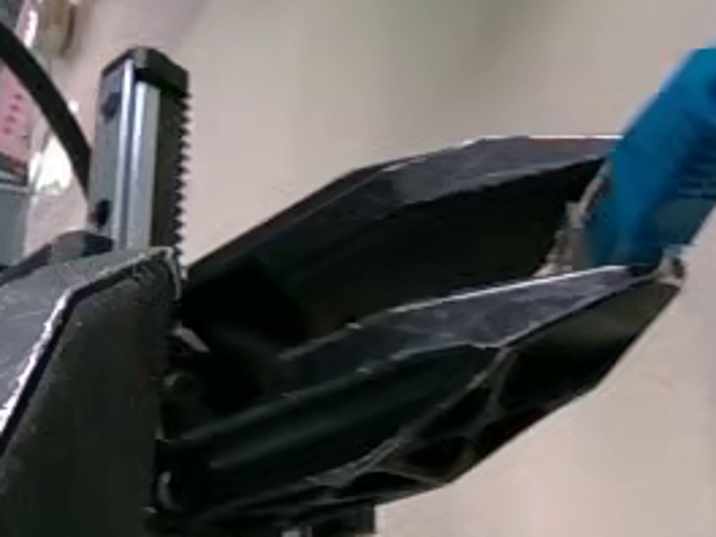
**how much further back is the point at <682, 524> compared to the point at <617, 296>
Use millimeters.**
85 mm

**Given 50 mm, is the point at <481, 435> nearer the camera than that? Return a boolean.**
False

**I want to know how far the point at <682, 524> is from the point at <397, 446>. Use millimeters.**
98 mm

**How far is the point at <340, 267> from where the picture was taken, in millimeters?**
134 mm

